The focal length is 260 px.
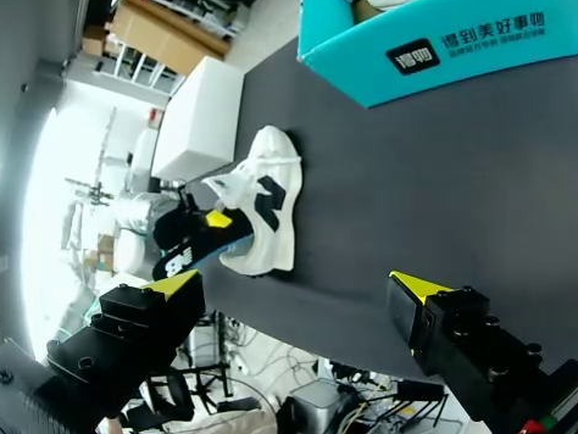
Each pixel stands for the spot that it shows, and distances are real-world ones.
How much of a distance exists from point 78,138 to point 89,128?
0.279m

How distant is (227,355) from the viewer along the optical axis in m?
1.948

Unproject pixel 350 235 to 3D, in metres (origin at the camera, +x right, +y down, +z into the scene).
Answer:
(0.093, 0.030, 0.384)

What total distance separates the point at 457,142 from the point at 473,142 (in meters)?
0.023

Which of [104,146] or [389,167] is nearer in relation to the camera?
[389,167]

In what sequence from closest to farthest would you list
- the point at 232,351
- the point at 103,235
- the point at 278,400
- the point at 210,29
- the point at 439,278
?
the point at 439,278 → the point at 278,400 → the point at 232,351 → the point at 210,29 → the point at 103,235

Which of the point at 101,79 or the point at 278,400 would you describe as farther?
the point at 101,79

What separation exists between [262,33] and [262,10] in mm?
542

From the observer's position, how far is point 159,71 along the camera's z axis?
362.3cm

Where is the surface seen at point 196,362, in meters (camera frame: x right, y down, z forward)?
(-0.759, 1.231, 1.808)

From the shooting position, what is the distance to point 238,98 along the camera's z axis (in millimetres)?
691

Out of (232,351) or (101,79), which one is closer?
(232,351)

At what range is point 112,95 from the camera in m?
3.638

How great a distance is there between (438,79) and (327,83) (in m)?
0.235

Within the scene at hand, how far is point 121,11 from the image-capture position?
75.80 inches

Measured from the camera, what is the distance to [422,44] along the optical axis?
0.212m

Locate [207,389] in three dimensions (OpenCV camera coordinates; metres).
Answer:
(-0.786, 1.705, 2.018)

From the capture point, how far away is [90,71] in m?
3.228

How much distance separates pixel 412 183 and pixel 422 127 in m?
0.081

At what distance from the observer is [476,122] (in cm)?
24.9

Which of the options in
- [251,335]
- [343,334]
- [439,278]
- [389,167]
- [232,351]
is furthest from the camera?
[232,351]

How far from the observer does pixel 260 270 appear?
441 millimetres

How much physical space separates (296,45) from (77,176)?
15.224ft
